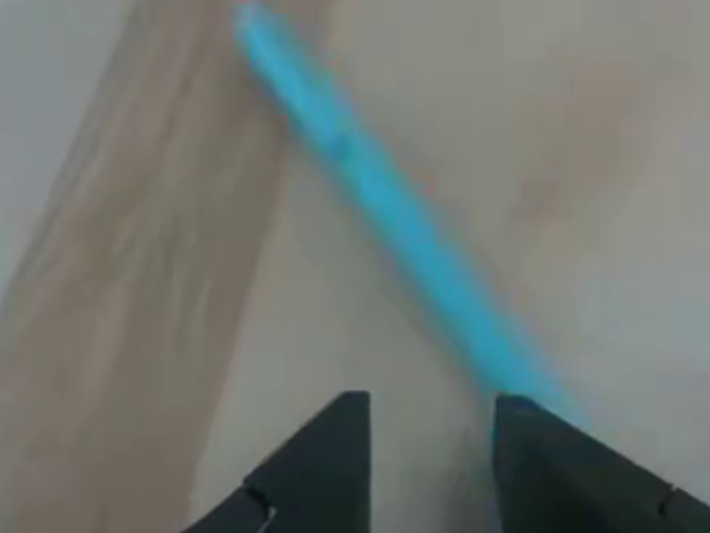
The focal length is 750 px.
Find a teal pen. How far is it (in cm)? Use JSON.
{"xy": [511, 371], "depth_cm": 11.8}
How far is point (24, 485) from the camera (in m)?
0.122
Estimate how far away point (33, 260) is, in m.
0.141
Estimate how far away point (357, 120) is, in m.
0.150
